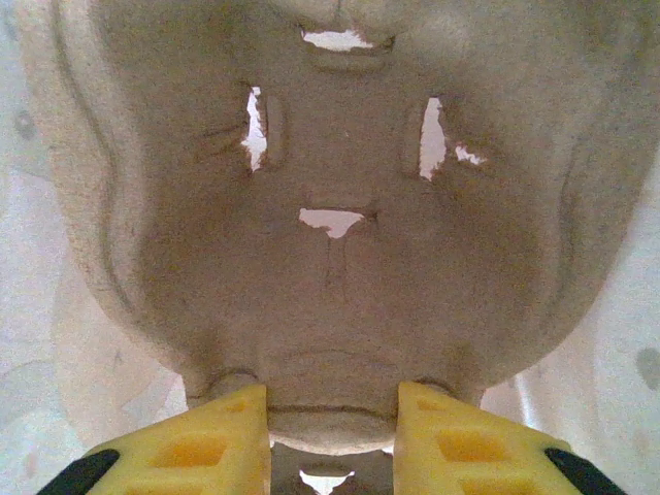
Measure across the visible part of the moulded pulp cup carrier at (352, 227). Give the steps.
Real size ≈ 11.0 cm
Opposite edges: (68, 227), (626, 227)
Size in the image = 626 - 68 = 558 px
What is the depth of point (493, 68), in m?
0.086
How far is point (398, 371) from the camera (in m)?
0.091
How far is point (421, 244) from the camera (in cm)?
11.2
